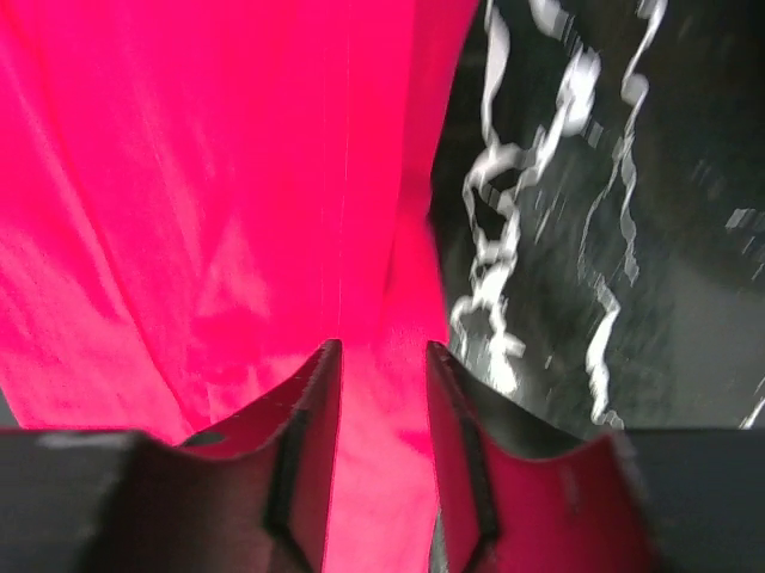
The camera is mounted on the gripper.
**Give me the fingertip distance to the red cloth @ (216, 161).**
about 9.4 cm

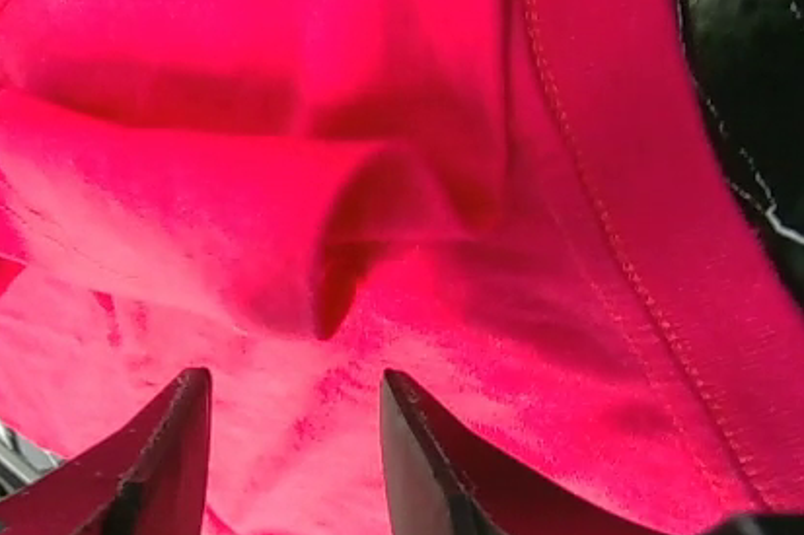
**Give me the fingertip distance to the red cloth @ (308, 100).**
about 5.5 cm

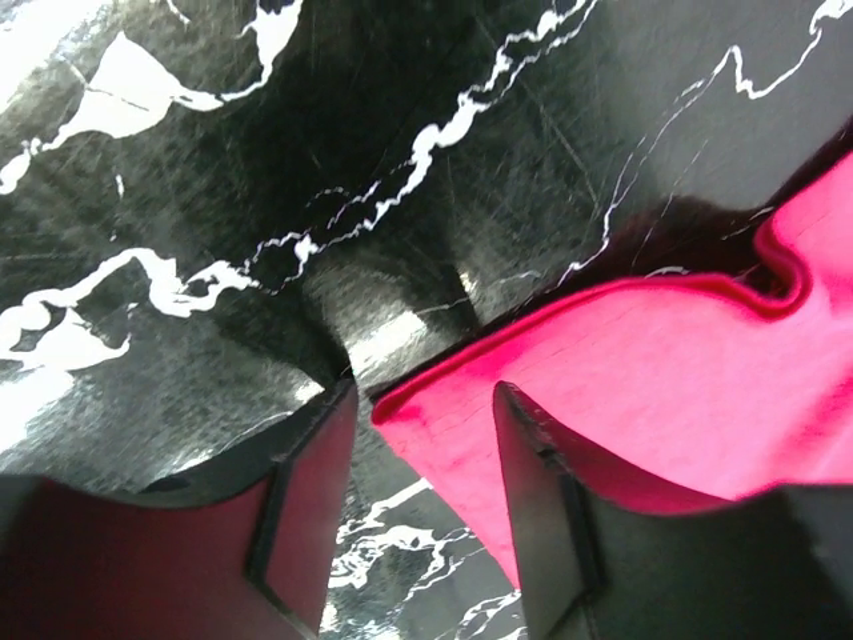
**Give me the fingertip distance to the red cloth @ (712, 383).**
about 11.8 cm

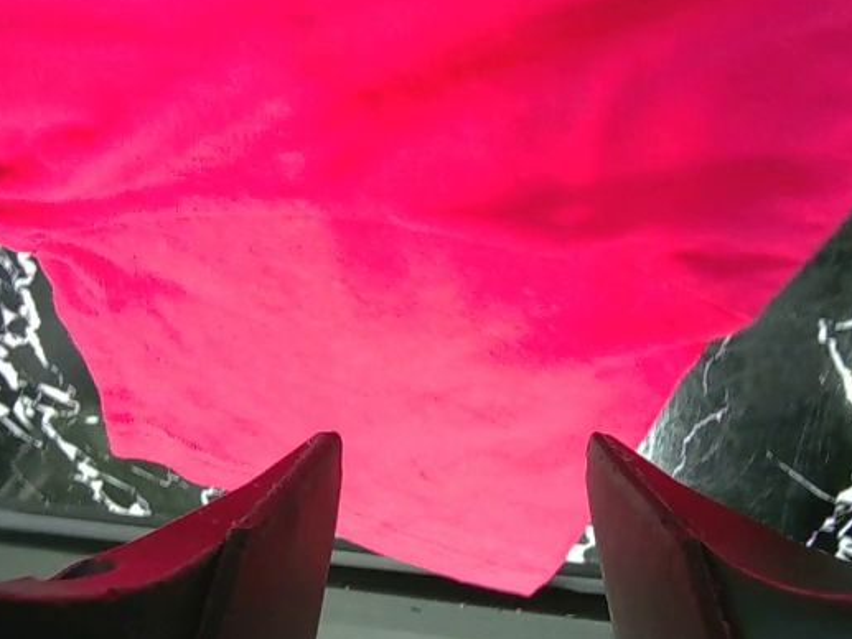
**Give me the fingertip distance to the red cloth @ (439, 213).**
about 6.2 cm

